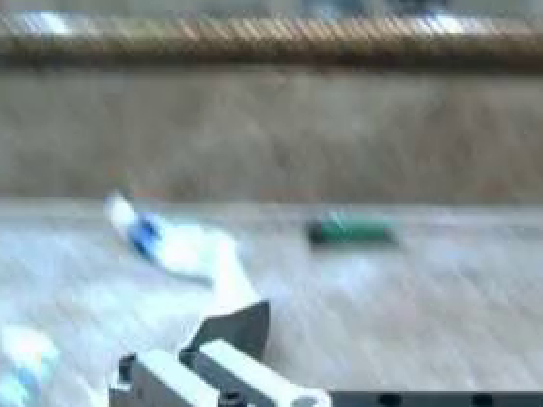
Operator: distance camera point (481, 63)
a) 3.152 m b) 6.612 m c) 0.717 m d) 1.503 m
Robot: c) 0.717 m
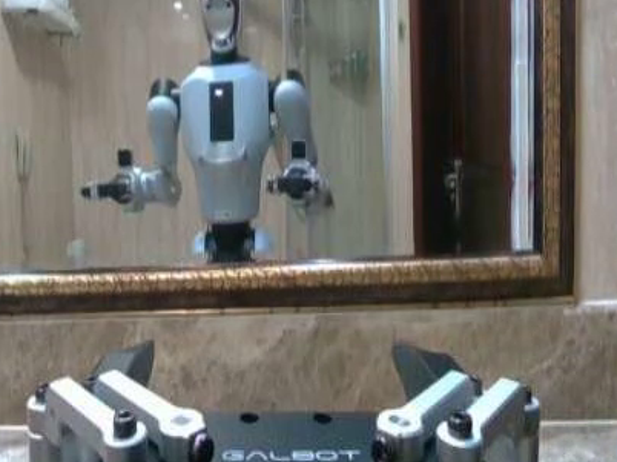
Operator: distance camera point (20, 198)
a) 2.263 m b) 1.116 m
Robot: a) 2.263 m
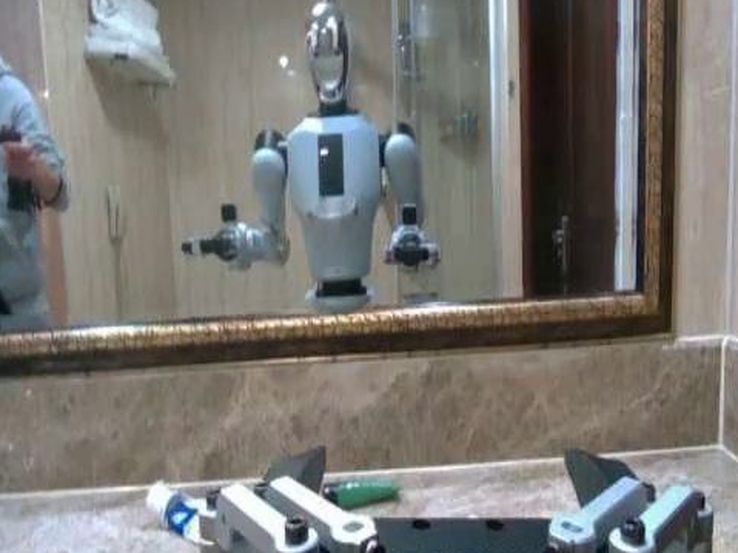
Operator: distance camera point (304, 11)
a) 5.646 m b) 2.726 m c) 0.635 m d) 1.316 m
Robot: b) 2.726 m
